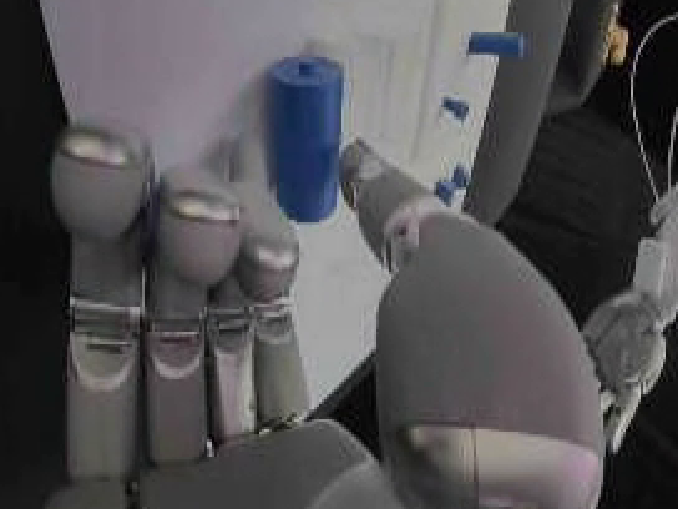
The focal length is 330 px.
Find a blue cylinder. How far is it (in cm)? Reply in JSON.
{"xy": [305, 93], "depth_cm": 12.4}
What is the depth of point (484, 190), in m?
0.489
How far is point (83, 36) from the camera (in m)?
0.087
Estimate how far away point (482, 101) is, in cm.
31.4
